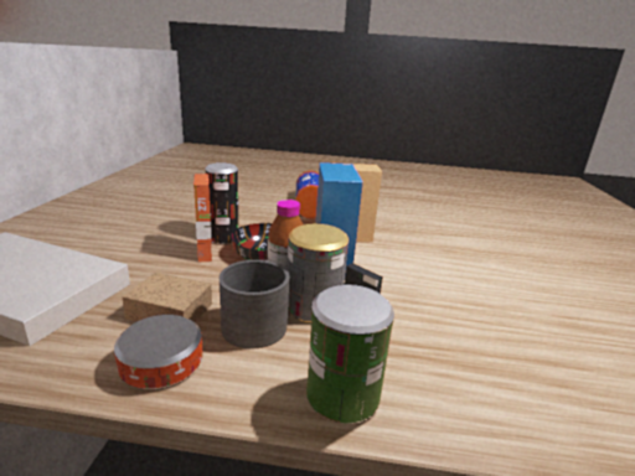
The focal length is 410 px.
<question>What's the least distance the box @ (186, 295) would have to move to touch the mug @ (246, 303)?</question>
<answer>0.03 metres</answer>
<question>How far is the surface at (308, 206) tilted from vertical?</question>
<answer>0 degrees</answer>
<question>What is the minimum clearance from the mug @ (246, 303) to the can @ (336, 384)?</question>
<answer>0.07 metres</answer>
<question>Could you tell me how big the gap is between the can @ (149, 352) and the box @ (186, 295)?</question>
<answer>0.01 metres</answer>
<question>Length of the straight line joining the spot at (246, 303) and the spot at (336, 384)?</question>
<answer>0.14 metres</answer>
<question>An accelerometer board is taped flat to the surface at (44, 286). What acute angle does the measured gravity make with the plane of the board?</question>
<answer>90 degrees</answer>
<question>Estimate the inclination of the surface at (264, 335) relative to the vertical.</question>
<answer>1 degree</answer>
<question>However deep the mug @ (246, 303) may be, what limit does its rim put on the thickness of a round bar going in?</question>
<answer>0.07 metres</answer>
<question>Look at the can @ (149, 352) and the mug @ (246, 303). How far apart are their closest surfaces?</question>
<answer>0.03 metres</answer>
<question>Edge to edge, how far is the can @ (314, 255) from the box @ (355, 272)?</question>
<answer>0.04 metres</answer>
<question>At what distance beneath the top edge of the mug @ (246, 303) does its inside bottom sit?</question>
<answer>0.07 metres</answer>
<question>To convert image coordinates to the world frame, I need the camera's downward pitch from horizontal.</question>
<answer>24 degrees</answer>
